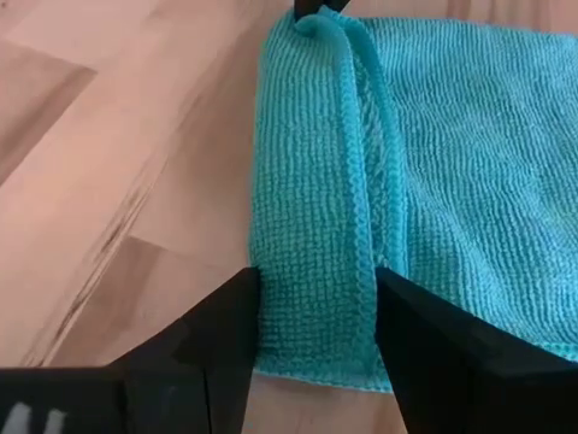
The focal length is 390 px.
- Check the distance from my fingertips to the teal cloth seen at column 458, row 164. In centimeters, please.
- 6.5 cm
